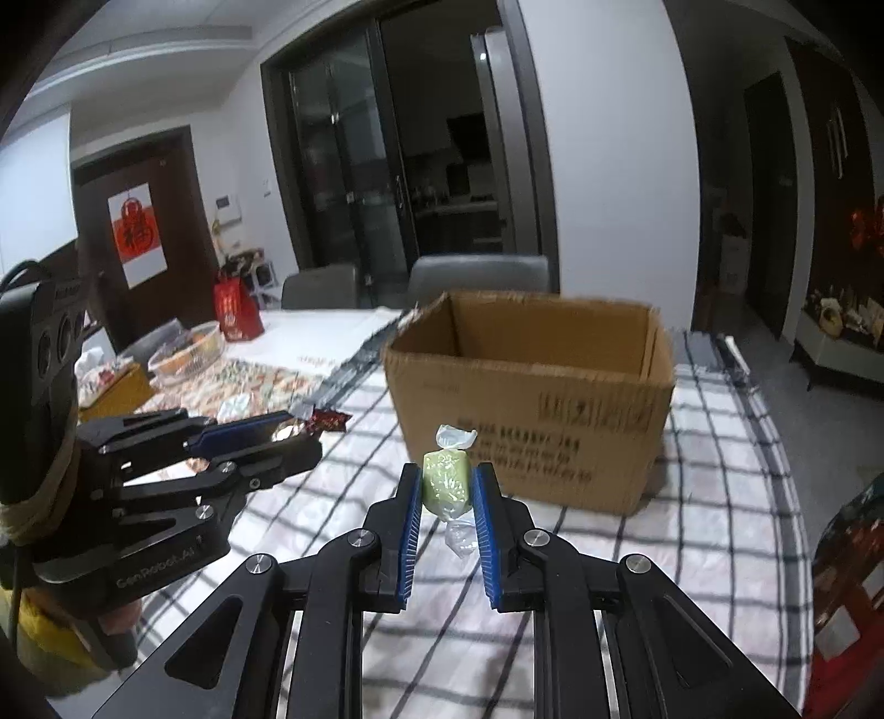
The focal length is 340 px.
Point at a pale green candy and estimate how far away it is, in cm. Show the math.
Position in the image: (446, 468)
Opposite edges: (446, 449), (446, 521)
Size in pixels = 521 − 449 = 72 px
Real size ≈ 2.8 cm
Depth = focal length × real size ÷ size in pixels = 340 × 2.8 ÷ 72 = 13.2 cm
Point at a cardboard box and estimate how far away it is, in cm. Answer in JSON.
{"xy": [563, 387], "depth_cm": 21.9}
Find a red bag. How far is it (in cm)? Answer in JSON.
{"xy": [237, 316], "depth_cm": 82.1}
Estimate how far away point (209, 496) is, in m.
0.096
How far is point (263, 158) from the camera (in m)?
1.564
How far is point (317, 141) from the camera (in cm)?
150.8
